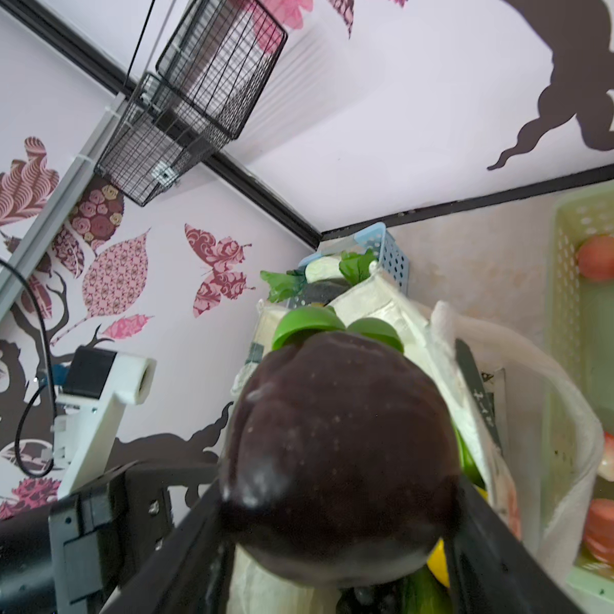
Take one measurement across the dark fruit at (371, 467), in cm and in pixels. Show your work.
True size ≈ 5.5 cm
Endpoints: (227, 439), (457, 485)
Size in the image = √((457 - 227)² + (485 - 439)²) = 235 px
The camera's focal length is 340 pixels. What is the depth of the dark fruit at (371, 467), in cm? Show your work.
Distance from the camera = focal length · true size / size in the image = 340 · 5.5 / 235 = 8.0 cm
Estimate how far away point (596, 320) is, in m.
0.336
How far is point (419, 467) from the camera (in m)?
0.077
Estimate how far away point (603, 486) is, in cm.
27.9
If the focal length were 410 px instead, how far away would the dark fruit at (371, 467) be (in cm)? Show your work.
Distance from the camera = focal length · true size / size in the image = 410 · 5.5 / 235 = 9.6 cm
